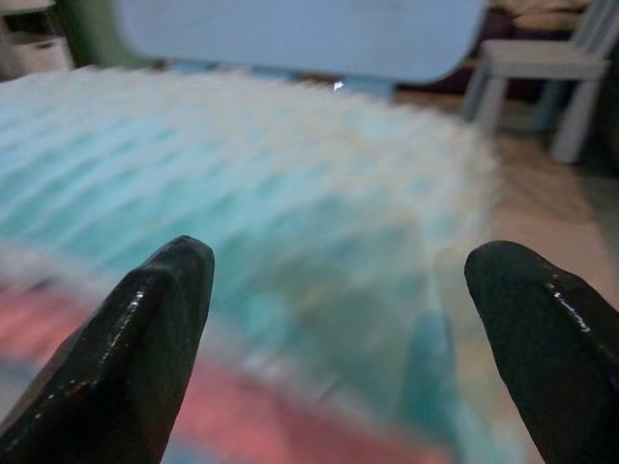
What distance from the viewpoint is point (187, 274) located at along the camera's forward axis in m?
0.09

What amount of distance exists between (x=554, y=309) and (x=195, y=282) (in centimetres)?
7.3

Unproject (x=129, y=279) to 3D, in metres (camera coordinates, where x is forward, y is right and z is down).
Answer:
(0.074, -0.034, 0.010)

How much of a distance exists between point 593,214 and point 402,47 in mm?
815

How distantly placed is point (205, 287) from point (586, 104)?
1135 mm

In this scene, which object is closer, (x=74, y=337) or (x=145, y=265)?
(x=74, y=337)

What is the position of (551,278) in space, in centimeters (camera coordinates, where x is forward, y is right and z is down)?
(7.4, 4.6, 0.9)

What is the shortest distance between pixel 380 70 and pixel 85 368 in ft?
1.06

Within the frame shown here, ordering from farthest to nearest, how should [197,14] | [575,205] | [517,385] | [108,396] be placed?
[575,205] > [197,14] > [517,385] > [108,396]

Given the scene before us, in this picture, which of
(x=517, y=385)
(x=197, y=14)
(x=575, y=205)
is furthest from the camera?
(x=575, y=205)

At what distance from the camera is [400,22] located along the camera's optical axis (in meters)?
0.30

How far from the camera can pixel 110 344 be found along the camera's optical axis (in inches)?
2.37

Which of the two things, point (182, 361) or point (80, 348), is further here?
point (182, 361)

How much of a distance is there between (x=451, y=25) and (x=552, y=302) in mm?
278

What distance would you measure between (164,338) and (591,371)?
0.07 m

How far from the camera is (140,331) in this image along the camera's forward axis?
0.06m

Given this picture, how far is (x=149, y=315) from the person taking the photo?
6.7cm

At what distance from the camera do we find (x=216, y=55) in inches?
14.82

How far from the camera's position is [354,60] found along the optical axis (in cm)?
32.9

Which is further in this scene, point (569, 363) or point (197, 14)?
point (197, 14)

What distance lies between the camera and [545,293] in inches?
2.84

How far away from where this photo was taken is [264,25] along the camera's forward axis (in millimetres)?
341

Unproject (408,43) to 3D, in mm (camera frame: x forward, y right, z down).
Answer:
(305, 78, -145)
